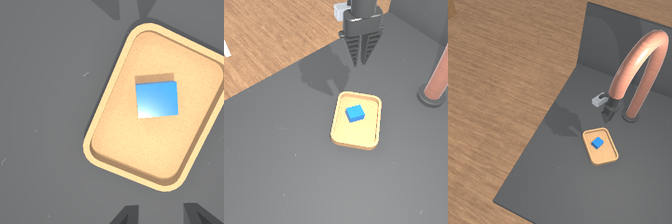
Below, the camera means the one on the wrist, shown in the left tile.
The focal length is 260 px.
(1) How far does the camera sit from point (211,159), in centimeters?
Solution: Around 32.7 cm.
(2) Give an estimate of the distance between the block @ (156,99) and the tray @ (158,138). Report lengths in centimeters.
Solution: The distance is about 6.1 cm.
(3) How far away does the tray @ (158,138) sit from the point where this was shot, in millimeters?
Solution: About 324 mm from the camera.
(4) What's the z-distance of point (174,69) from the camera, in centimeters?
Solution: That's 30.6 cm.
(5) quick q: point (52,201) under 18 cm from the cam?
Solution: No.
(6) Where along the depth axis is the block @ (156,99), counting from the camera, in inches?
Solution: About 11.4 in.
